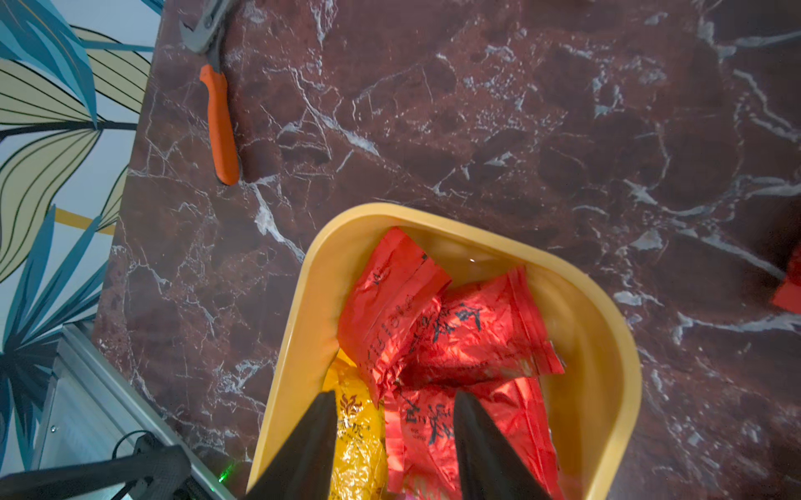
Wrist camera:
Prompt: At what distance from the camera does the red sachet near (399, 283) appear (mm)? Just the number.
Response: 164

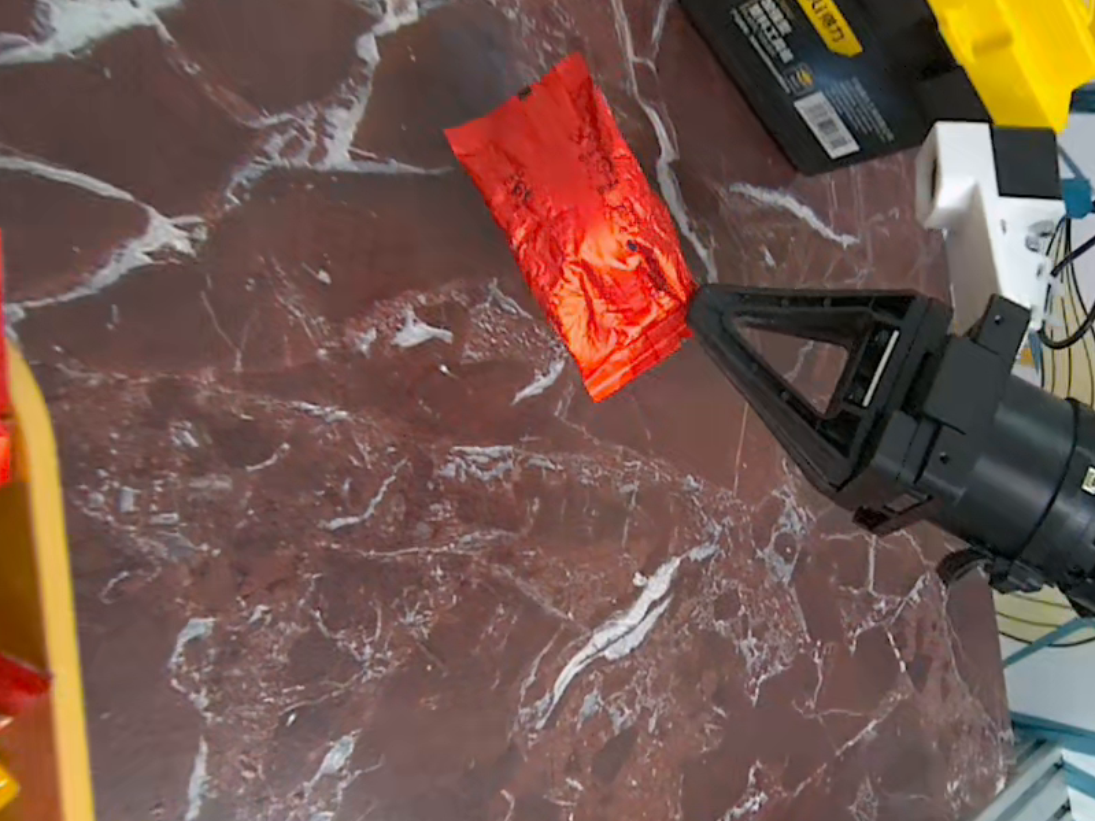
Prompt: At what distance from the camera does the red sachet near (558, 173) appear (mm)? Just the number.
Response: 315

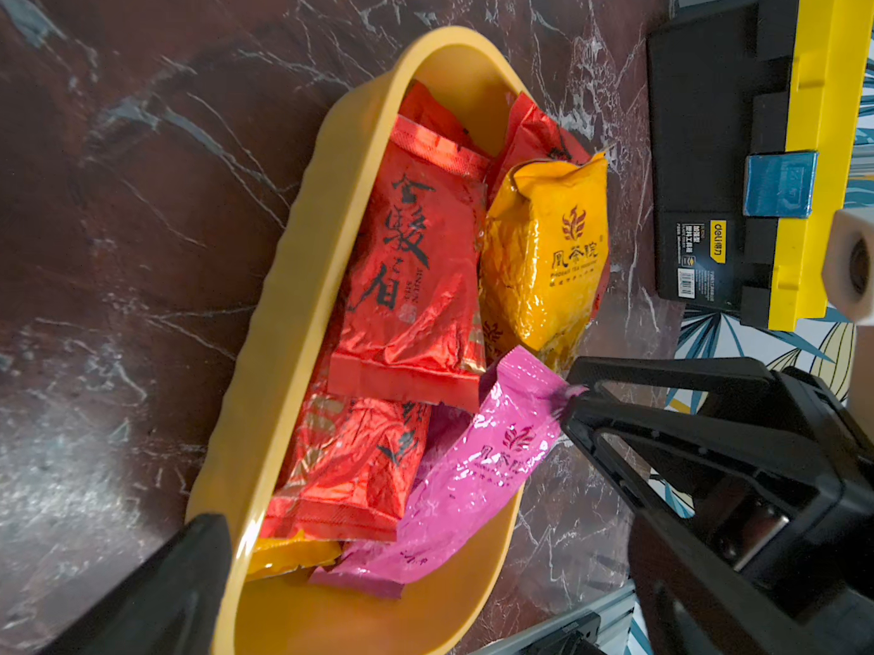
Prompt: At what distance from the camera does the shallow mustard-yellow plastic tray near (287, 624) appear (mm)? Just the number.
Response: 174

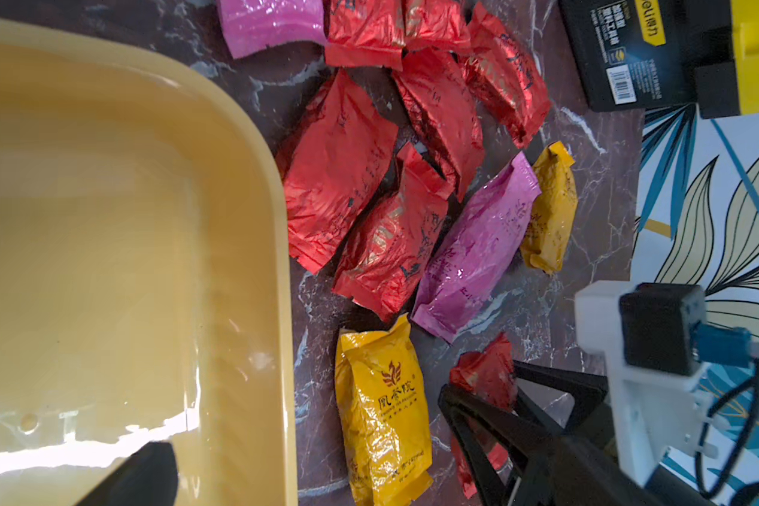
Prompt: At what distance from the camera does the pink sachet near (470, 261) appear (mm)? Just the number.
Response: 288

